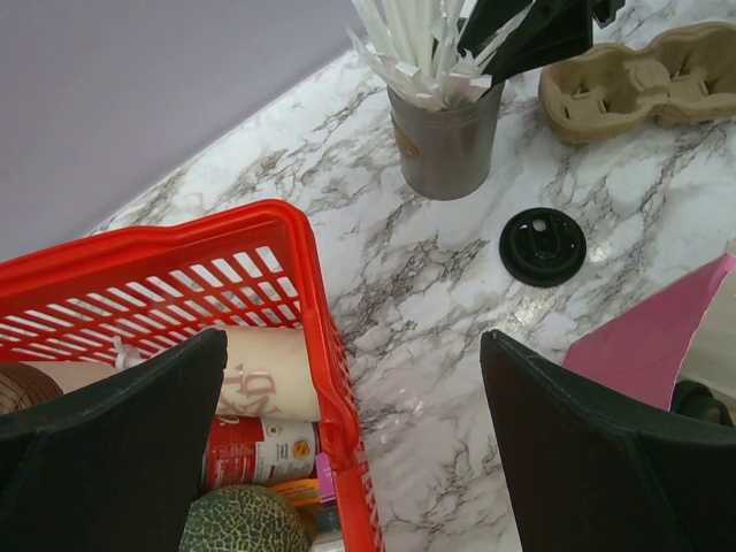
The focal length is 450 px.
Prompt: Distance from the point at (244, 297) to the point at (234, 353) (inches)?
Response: 1.8

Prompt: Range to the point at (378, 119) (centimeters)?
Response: 57.2

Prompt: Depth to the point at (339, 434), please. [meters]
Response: 0.224

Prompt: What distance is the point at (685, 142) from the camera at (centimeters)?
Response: 50.0

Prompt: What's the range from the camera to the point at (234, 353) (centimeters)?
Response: 36.3

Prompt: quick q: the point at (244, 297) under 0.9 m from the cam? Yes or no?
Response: yes

